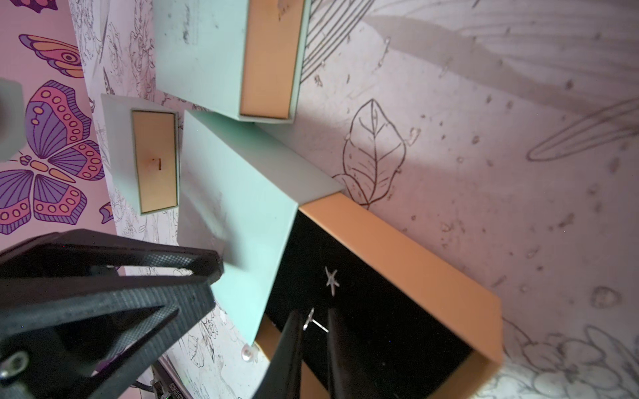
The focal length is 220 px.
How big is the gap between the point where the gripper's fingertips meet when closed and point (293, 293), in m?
0.03

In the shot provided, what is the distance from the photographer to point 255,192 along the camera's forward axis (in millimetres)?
98

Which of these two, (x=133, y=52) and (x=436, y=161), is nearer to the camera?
(x=436, y=161)

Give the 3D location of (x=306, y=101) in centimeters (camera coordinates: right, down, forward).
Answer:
(-0.4, -4.5, 11.7)

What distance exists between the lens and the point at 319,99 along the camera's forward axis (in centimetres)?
11.2

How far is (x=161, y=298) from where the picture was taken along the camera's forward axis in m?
0.10

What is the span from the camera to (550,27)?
0.06 m

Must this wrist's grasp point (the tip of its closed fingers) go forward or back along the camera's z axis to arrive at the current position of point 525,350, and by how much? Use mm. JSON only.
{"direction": "back", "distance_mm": 17}

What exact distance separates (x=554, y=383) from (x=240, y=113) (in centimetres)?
14.7

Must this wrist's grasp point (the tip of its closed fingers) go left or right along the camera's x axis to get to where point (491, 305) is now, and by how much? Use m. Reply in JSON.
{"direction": "right", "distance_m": 0.057}

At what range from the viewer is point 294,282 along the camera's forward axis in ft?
0.38

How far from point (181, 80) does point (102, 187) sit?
56.4cm

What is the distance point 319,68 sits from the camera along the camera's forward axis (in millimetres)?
109

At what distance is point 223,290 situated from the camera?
133 mm

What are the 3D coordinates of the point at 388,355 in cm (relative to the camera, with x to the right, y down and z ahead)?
(3.0, 5.9, 8.9)

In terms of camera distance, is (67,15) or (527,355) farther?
(67,15)

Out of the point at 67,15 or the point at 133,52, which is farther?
the point at 67,15

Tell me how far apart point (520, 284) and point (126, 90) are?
40.1cm

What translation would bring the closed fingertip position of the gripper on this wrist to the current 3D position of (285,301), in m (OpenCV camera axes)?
(-0.016, 0.004, 0.028)

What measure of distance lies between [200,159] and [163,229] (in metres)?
0.22

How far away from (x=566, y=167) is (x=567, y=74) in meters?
0.02

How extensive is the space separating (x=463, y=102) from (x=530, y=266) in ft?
0.18

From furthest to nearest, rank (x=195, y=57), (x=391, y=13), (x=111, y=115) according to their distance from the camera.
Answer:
(x=111, y=115) → (x=195, y=57) → (x=391, y=13)

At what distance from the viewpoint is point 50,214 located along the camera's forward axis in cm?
44.9

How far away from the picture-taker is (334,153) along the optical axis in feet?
0.37

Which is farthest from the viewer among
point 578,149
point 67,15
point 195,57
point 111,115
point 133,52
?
point 67,15

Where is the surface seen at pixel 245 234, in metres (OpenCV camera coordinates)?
(-0.033, 0.018, 0.109)
